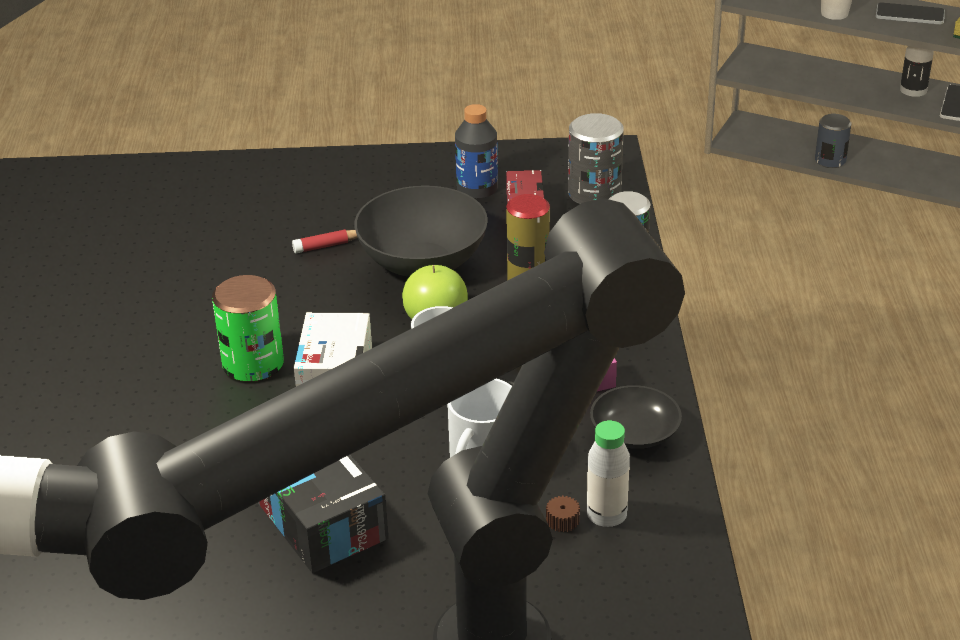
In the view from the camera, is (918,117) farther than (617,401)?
Yes

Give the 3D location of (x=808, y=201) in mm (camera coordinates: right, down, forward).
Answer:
(762, -275, 3679)

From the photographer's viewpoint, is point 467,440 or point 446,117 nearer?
point 467,440

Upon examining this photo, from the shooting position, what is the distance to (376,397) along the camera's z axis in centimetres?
122.3

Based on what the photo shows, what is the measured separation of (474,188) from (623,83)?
6.681ft

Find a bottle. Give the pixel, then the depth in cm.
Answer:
(608, 476), 164.2 cm

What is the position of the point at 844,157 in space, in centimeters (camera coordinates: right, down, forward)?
(86.2, -38.4, 375.4)

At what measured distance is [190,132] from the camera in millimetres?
3995

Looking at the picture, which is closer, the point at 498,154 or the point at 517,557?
the point at 517,557

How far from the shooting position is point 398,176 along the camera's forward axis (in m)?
2.259

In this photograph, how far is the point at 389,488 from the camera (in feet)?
5.709

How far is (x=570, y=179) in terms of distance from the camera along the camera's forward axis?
217.9cm

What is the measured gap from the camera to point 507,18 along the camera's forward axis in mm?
4468

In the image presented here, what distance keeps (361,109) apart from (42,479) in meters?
2.965

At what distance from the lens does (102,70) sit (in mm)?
4271

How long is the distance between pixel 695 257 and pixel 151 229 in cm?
163.2

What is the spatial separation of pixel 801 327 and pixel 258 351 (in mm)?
1706

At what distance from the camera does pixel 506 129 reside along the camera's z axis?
13.036 feet
